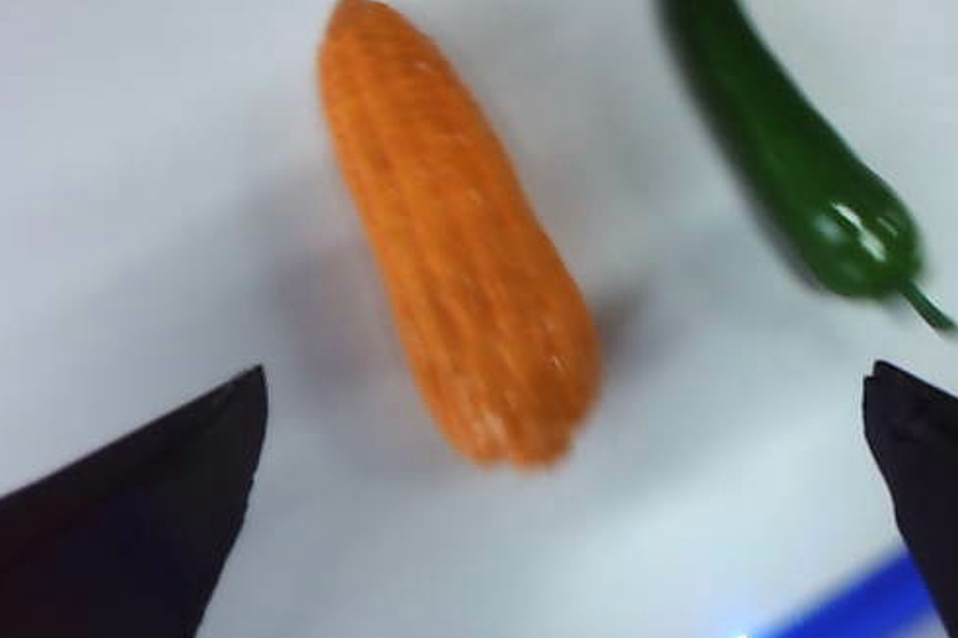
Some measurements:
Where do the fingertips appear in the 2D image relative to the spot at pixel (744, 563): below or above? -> above
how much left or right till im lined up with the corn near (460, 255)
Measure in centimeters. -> left 2.6
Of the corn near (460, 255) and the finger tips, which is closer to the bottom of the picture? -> the finger tips
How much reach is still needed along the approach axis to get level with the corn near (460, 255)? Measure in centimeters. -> 7.5
